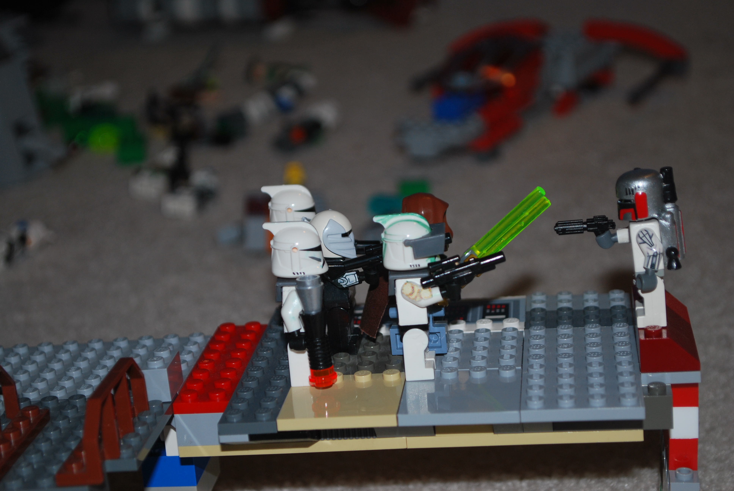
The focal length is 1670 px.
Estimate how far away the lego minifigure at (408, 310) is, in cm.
46.0
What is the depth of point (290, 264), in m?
0.46
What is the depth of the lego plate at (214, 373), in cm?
49.1
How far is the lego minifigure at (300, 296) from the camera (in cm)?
46.4
